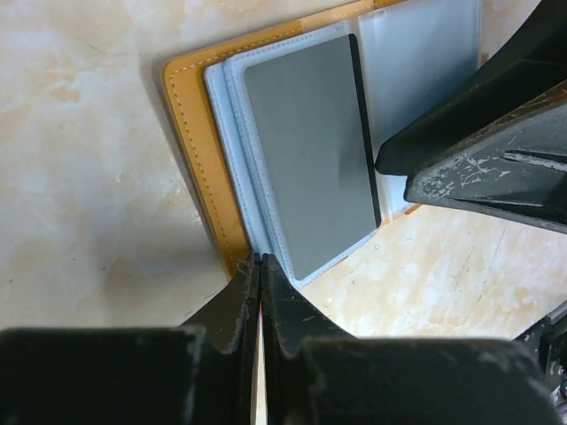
How much farther point (155, 187) is than point (275, 330) from the camera: 47 mm.
Measured from the camera, point (174, 349) is 32 mm away.
Weighing point (20, 261) against point (526, 267) for camera distance, the nearer is point (20, 261).
Point (228, 66) has a depth from the camera of 123 mm.
In camera coordinates, point (51, 65) has a depth of 101 mm.
